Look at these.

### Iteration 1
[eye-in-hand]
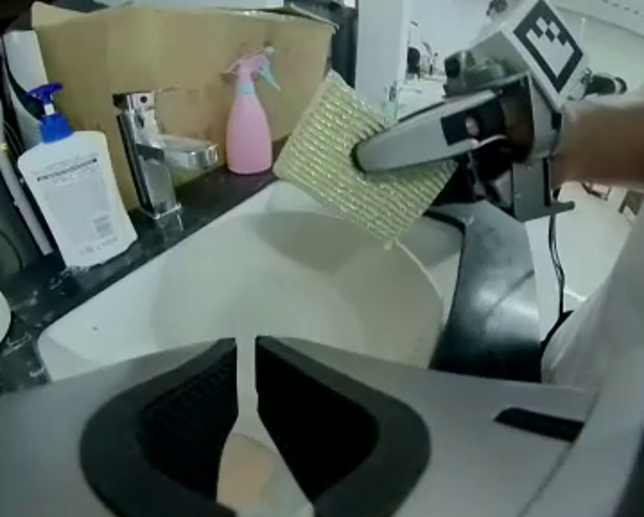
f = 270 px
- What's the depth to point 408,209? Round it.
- 21 centimetres

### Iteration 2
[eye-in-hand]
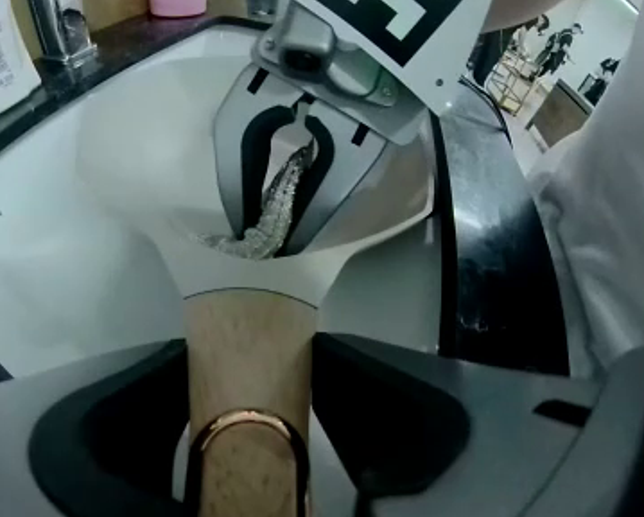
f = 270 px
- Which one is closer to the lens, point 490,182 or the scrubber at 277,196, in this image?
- the scrubber at 277,196
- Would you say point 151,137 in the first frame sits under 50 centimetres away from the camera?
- yep
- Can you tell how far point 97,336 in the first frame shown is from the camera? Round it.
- 24 centimetres
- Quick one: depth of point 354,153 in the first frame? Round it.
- 19 centimetres
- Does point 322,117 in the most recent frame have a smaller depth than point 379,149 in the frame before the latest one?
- yep
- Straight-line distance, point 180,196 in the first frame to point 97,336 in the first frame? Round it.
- 23 centimetres
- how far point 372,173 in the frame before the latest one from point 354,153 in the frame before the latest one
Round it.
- 2 centimetres
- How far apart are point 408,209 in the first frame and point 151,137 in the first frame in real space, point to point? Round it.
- 28 centimetres
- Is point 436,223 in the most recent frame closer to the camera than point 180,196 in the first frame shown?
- yep
